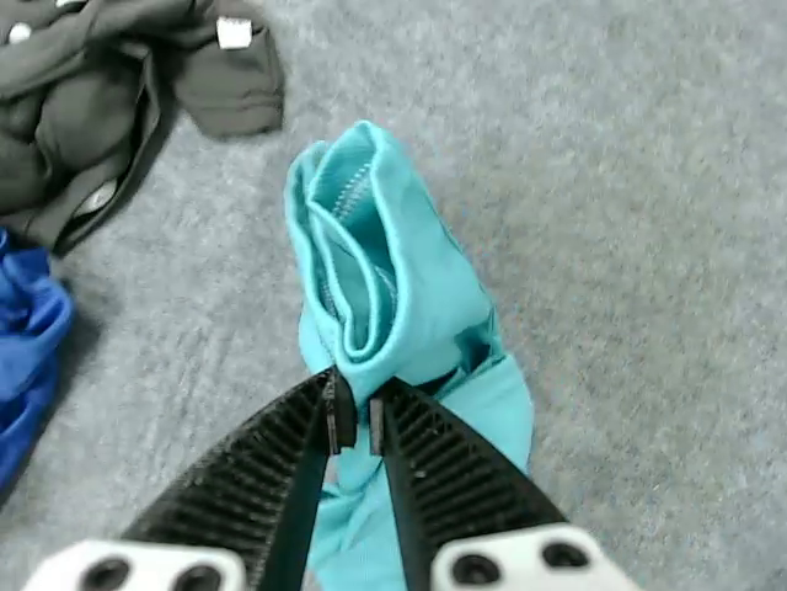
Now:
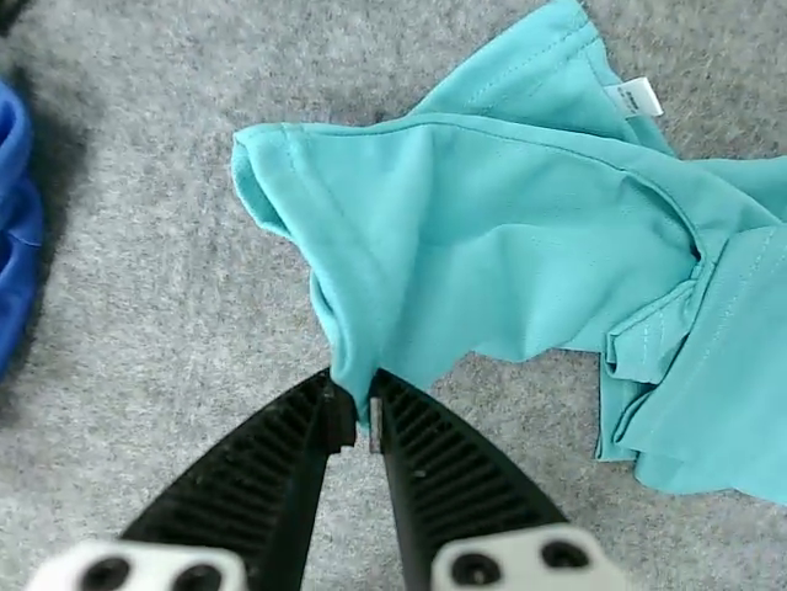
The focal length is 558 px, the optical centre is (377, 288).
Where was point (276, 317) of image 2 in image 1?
hidden
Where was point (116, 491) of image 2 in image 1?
out of view
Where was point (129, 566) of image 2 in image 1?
on the gripper
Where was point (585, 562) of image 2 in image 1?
on the gripper
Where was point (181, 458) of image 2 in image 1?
out of view
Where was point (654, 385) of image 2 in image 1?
hidden
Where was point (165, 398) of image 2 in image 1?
hidden
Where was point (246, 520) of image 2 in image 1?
on the gripper
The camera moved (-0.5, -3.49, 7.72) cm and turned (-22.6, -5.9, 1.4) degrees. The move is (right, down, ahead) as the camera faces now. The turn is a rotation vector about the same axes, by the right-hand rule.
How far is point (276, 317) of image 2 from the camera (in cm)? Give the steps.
Same point in image 1: hidden, so can't triangulate
Estimated depth ≈ 22.2 cm
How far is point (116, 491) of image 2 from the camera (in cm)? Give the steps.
Same point in image 1: out of view, so can't triangulate
Estimated depth ≈ 25.4 cm
